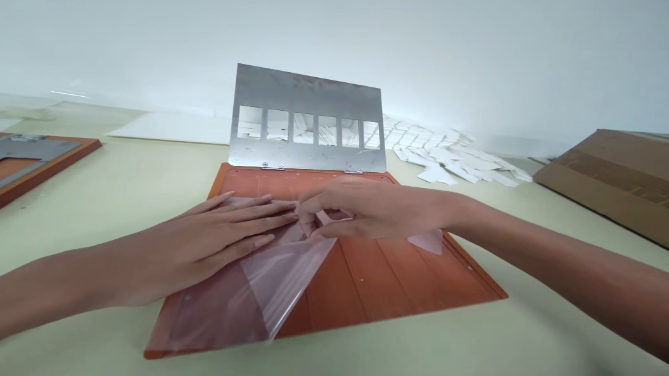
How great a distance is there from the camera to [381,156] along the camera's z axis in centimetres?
39.7

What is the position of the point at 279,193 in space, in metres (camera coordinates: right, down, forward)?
(-0.077, 0.010, 0.274)

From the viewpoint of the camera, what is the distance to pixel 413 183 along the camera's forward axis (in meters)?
0.425

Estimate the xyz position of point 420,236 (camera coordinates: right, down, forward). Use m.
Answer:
(0.106, 0.080, 0.271)

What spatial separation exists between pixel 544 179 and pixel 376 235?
646 mm

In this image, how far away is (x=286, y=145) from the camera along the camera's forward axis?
329 millimetres

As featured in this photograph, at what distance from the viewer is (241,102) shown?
306 mm

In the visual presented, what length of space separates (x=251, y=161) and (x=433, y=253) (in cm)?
29.5

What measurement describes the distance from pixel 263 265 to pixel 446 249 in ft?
0.710

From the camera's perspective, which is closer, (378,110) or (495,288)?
(495,288)

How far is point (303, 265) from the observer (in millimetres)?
189

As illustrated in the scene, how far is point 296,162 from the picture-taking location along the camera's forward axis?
33.1cm

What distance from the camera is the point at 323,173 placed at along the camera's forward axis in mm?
349

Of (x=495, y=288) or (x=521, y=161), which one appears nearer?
(x=495, y=288)

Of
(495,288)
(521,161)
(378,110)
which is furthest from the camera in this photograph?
(521,161)

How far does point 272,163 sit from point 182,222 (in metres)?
0.183

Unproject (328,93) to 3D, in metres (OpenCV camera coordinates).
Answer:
(-0.012, -0.239, 0.364)

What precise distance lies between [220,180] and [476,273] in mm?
345

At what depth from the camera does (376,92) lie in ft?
1.322

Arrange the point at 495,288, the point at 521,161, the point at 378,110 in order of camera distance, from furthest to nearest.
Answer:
the point at 521,161 → the point at 378,110 → the point at 495,288

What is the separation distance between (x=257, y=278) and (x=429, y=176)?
0.420 metres

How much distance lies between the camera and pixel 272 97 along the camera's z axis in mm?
323
